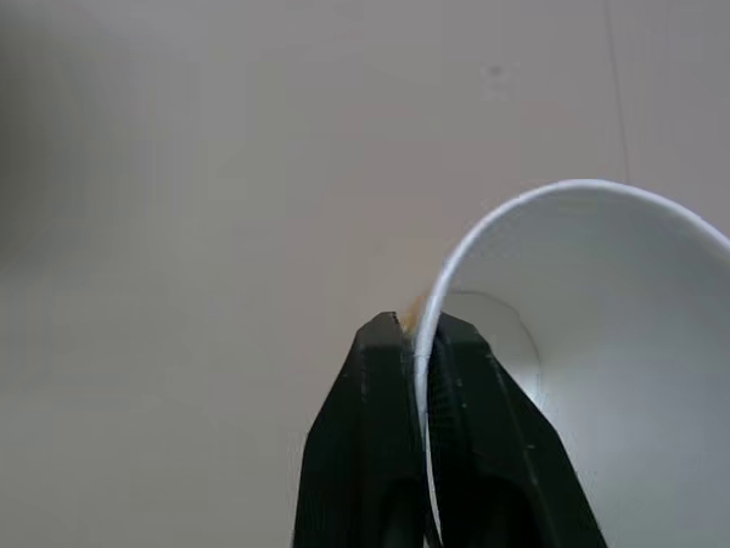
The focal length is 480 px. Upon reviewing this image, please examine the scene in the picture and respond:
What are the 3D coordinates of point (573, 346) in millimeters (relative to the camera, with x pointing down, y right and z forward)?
(20, 58, 135)

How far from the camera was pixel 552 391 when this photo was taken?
14.2 cm

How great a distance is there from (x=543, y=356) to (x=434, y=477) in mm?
91

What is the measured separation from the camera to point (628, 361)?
119 mm

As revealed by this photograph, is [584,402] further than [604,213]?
Yes

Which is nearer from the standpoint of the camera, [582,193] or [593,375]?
[582,193]

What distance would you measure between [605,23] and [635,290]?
7.24 inches

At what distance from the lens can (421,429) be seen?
6.3cm

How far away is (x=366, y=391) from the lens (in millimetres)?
65

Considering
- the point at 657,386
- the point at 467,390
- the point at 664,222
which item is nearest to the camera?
the point at 467,390

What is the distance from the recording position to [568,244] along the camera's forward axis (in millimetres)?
104

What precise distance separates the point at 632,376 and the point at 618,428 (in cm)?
1.4

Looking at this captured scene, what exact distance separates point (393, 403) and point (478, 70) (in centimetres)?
17.6

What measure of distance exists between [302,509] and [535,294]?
0.095 metres

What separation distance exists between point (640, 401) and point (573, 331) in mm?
24

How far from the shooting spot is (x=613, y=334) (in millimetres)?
121

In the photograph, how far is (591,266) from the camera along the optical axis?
11.0cm

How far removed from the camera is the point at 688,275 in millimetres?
94

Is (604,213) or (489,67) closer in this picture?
(604,213)

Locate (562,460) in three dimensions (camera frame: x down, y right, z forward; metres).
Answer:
(0.024, 0.025, 0.061)

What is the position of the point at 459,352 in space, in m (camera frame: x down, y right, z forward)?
(0.012, 0.014, 0.071)

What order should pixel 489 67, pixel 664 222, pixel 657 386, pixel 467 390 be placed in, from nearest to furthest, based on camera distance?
pixel 467 390 → pixel 664 222 → pixel 657 386 → pixel 489 67

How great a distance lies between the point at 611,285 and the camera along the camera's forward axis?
11.2cm
